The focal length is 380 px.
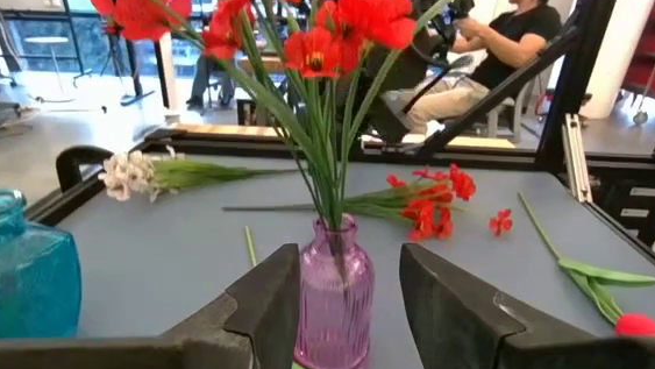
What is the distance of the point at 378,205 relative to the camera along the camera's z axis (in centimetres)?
52.3

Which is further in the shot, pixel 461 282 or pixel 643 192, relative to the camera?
pixel 643 192

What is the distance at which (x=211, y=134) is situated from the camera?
75.1 centimetres

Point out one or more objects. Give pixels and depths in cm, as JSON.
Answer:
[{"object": "blue vase", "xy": [8, 269], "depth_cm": 24.8}, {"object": "purple vase", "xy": [334, 298], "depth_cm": 25.1}]

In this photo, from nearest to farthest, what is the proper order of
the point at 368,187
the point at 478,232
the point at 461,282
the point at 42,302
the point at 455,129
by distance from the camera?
the point at 461,282 → the point at 42,302 → the point at 478,232 → the point at 368,187 → the point at 455,129

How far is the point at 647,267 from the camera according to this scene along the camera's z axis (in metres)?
0.441

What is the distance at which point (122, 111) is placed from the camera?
147.52 inches

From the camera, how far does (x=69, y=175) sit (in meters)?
0.584

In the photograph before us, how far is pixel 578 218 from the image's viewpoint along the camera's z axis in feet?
1.775

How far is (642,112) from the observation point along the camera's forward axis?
404.7cm

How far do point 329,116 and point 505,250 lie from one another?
34.6cm

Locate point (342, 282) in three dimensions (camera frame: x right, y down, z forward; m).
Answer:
(0.010, 0.065, 0.249)

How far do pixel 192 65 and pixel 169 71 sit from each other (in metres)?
0.225

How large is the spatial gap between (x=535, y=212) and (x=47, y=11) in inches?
184.86

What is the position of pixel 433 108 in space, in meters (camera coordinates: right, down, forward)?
(0.605, -0.433, 2.197)

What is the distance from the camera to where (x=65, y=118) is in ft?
11.553

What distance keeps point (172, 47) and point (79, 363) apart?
157.02 inches

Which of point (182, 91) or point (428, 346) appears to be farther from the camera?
point (182, 91)
